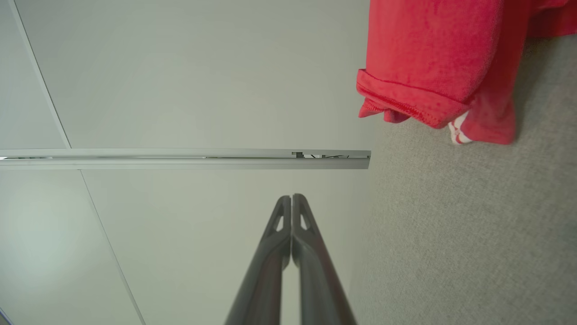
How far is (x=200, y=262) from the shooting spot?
0.929 meters

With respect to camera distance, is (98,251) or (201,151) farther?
(98,251)

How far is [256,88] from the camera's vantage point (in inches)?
25.97

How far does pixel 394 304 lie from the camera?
27.8 cm

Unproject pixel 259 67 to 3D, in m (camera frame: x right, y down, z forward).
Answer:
(-0.081, -0.320, 0.637)

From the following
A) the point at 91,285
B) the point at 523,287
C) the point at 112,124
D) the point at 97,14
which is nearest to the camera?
the point at 523,287

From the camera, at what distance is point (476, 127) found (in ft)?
0.465

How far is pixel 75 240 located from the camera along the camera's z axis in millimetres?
878

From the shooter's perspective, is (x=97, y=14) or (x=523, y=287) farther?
(x=97, y=14)

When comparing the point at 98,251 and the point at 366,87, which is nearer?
the point at 366,87

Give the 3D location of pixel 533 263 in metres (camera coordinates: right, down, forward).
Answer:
(0.140, 0.048, 0.119)

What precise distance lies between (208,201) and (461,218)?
0.773 metres

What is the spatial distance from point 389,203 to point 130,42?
78.3 cm

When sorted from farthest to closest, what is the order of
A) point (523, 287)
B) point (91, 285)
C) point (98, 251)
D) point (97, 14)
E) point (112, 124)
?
point (91, 285), point (98, 251), point (112, 124), point (97, 14), point (523, 287)

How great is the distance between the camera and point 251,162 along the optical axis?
757 millimetres

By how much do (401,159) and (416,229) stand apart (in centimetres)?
8.8

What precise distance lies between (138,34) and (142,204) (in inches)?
21.72

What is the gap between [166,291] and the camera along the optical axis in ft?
3.287

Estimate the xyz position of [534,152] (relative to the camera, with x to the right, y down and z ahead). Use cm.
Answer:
(14.1, -1.5, 12.0)

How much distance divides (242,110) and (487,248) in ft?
2.159

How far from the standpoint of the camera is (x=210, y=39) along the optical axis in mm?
609

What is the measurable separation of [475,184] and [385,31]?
13.5 centimetres

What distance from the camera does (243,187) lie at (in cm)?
79.4
